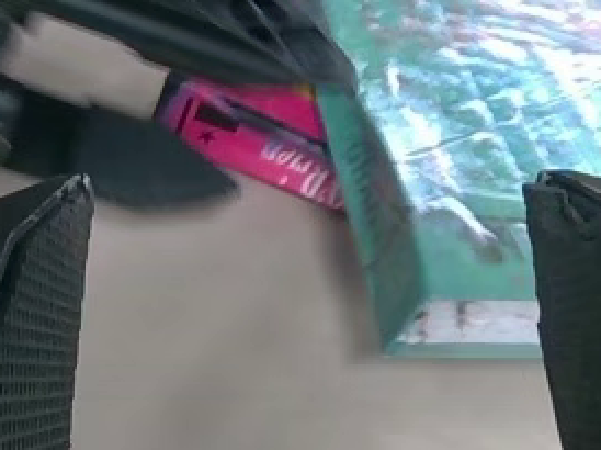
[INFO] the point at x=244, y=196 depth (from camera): 0.294 metres.
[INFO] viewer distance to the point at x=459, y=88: 0.276 metres.
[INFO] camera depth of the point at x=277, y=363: 0.259 metres.
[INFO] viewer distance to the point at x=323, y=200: 0.299 metres.
